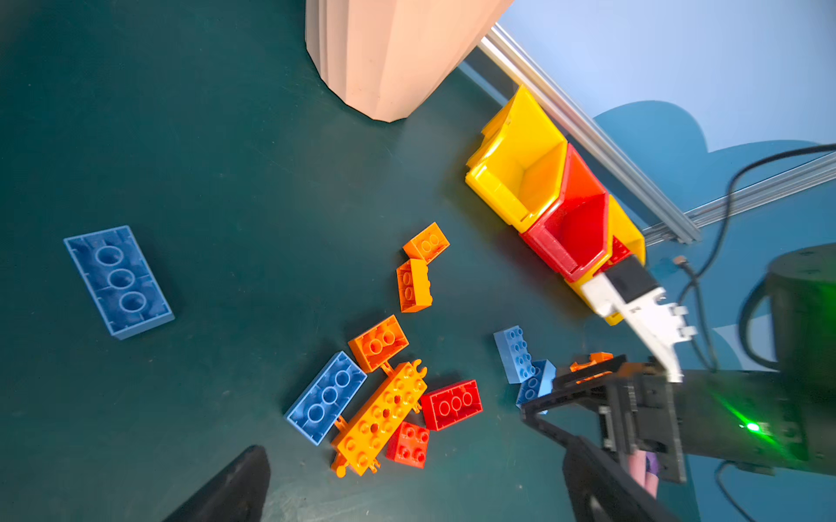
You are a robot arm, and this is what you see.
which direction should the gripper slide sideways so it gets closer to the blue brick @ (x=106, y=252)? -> left
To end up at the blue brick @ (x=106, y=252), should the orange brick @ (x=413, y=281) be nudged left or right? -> left
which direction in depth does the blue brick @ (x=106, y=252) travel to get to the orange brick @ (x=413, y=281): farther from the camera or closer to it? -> farther
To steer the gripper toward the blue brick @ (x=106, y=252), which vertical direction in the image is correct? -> up
